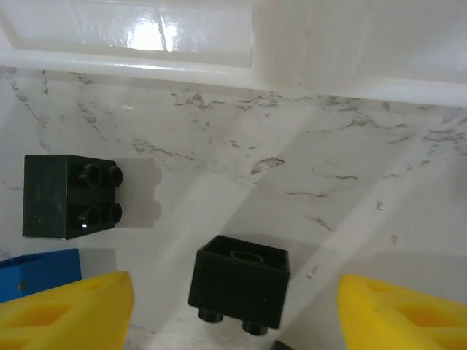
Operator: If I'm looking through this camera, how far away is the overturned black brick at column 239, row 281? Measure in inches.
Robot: Roughly 3.6 inches.
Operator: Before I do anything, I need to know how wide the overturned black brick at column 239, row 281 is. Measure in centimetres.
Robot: Roughly 3.0 centimetres.
